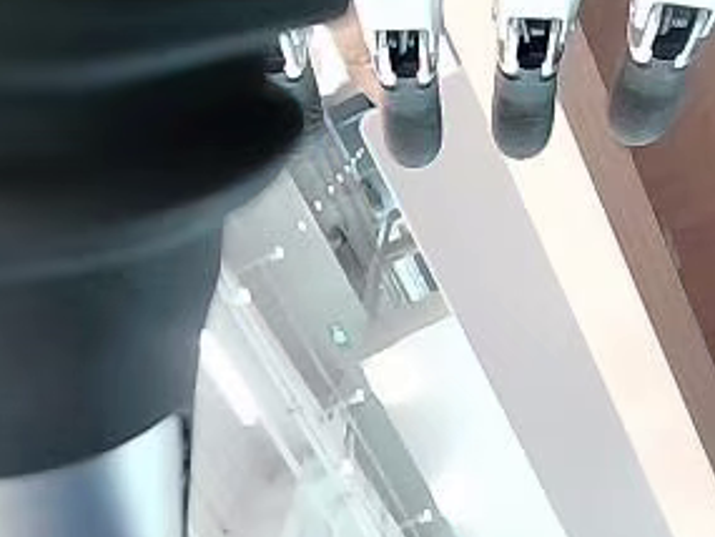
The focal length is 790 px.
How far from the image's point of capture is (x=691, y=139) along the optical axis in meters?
0.58

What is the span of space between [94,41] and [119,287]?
0.056 feet

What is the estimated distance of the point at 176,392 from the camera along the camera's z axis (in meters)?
0.07

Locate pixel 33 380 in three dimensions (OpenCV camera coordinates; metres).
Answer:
(-0.024, 0.008, 0.058)

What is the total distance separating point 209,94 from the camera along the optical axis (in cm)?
6.0

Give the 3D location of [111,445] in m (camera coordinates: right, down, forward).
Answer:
(-0.020, 0.014, 0.063)

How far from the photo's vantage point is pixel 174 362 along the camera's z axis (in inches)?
2.65

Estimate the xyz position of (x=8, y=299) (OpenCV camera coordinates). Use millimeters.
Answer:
(-24, 2, 55)

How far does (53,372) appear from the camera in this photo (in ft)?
0.19

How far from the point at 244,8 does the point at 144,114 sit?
0.01 m

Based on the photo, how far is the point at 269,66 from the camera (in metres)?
0.07

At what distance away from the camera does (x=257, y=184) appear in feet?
0.21

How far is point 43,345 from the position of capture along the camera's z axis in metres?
0.06

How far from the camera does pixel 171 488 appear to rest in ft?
0.24
